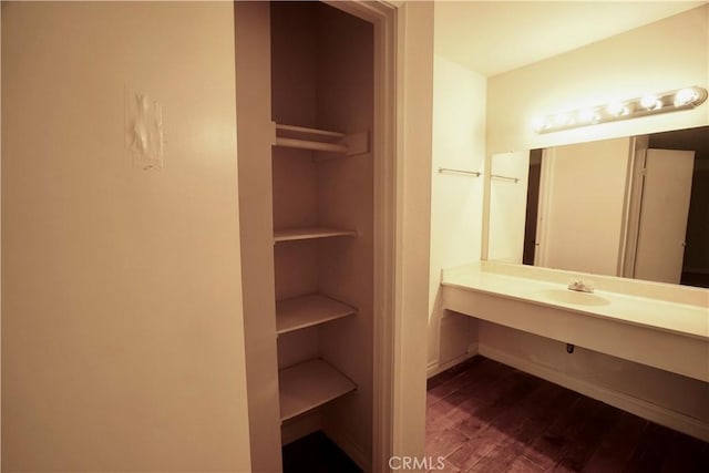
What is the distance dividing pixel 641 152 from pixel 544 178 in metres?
0.57

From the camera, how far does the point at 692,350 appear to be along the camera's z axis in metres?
1.44

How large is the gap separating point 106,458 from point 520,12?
2.44 metres

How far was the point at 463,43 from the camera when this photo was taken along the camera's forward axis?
2062 mm

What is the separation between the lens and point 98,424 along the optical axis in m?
0.48

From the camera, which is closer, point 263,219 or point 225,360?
point 225,360

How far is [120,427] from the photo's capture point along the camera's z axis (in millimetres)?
500

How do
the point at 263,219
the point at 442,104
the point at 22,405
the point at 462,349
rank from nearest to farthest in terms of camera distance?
the point at 22,405 < the point at 263,219 < the point at 442,104 < the point at 462,349

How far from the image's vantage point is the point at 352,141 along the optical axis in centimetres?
150

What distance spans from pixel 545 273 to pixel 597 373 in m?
0.77

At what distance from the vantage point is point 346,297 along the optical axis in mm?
1677

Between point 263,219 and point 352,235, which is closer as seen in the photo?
point 263,219

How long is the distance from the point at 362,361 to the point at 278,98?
4.94 feet

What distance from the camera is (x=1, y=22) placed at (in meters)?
0.39

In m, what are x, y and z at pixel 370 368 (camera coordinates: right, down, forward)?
(0.08, 0.67, 1.54)

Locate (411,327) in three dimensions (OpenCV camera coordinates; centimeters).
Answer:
(24, 38, 126)

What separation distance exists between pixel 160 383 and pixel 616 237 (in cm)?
267

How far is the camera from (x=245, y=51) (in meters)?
1.11

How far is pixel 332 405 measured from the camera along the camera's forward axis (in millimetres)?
1817

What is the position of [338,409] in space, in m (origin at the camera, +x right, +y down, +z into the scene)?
(-0.09, 1.02, 1.78)

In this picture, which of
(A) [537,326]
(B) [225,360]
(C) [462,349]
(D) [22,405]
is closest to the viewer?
(D) [22,405]

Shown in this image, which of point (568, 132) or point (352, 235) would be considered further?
point (568, 132)

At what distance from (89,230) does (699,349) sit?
232cm
